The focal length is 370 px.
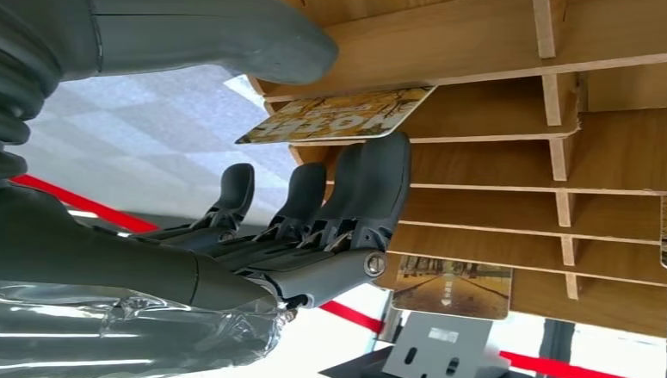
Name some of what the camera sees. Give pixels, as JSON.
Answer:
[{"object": "yellowish printed card", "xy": [336, 119]}]

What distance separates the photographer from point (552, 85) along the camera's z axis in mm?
129

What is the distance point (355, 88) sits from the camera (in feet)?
0.507

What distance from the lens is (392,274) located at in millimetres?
240

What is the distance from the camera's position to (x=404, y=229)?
22.4 centimetres

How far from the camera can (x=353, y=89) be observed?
0.156 meters
